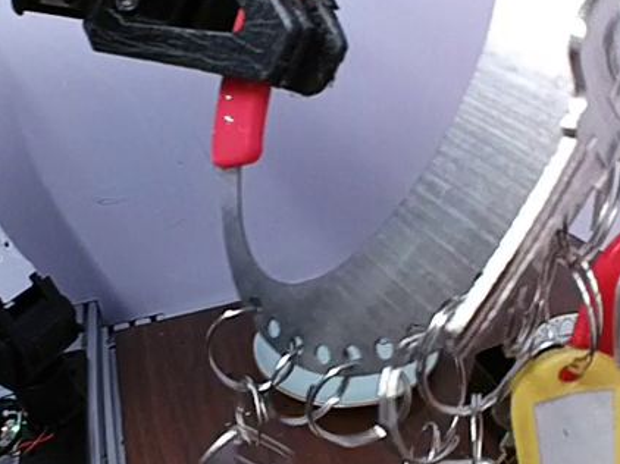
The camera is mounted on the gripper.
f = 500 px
how far apart pixel (406,150) and pixel (359,282)
(in mm) Just the number.
661

distance pixel (357,267) and pixel (174,408)
(in mm) Just the number.
424

How far back from the lens is pixel (357,267), in mm? Just the number.
95

Is pixel (451,248) less than 30 mm from the camera?
No.

Depth estimate for pixel (359,282), please. (in mm) Just the number.
95

Which is the far one, pixel (174,408) or pixel (11,207)?
pixel (11,207)

Let me know the depth of pixel (406,150). (in mm) Just the number.
729

